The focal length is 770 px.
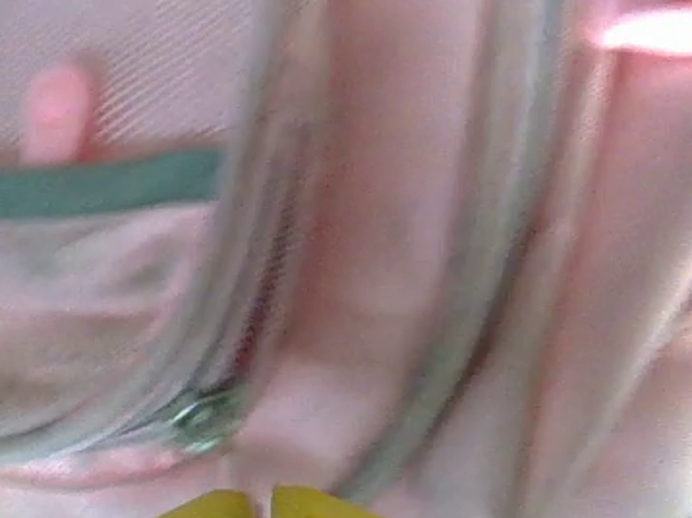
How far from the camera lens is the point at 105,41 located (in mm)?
139

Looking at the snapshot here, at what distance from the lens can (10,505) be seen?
14.5 centimetres

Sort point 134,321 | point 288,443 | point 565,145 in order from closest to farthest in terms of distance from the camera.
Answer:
1. point 134,321
2. point 288,443
3. point 565,145

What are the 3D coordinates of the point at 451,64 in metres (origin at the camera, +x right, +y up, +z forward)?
(0.020, 0.037, 0.150)

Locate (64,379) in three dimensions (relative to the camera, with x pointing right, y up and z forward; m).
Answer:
(-0.046, -0.020, 0.120)

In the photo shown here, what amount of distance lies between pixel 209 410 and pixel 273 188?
40 mm

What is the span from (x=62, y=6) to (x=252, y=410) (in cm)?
8.8

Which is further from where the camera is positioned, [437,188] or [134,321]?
[437,188]

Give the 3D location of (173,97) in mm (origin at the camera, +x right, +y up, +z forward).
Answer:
(-30, 28, 129)

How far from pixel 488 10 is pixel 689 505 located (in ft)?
0.40

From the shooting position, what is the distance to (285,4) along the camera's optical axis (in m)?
0.13

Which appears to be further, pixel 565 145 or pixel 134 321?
pixel 565 145

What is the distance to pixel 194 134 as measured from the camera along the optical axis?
0.411 feet

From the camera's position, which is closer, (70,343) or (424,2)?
(70,343)

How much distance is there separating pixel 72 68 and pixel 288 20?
43mm

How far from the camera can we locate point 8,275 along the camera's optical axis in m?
0.13

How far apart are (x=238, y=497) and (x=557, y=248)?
104mm

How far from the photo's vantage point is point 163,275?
0.390ft

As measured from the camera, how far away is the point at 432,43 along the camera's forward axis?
0.15 metres

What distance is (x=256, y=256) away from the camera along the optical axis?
0.409 ft

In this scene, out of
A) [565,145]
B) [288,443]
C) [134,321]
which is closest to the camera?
[134,321]

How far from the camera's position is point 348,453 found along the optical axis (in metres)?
0.14

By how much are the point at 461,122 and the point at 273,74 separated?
4.0 cm
